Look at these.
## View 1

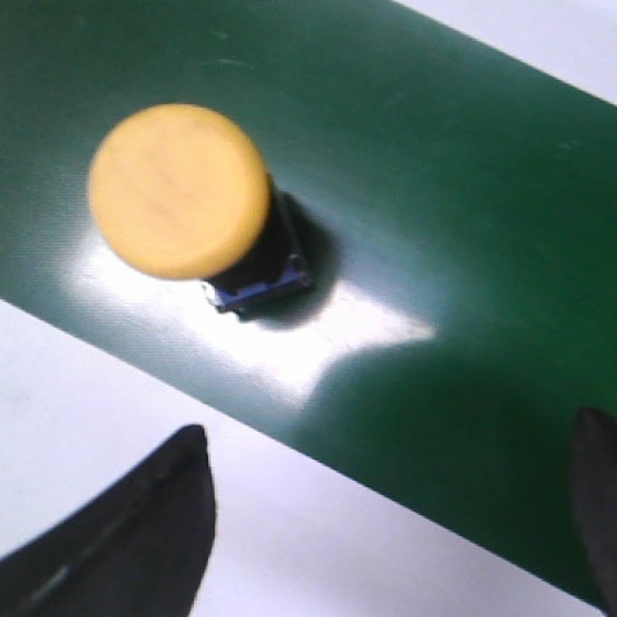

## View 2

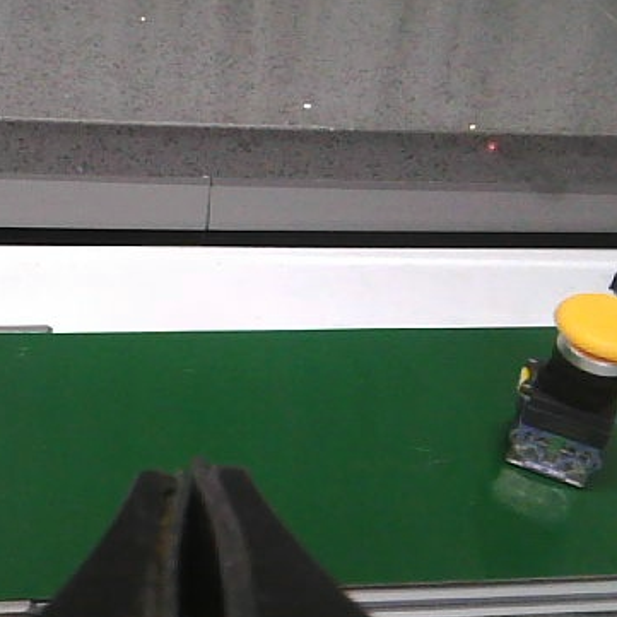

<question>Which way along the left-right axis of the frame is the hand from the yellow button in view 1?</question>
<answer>Right</answer>
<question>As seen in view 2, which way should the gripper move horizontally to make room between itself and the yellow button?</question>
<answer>Left</answer>
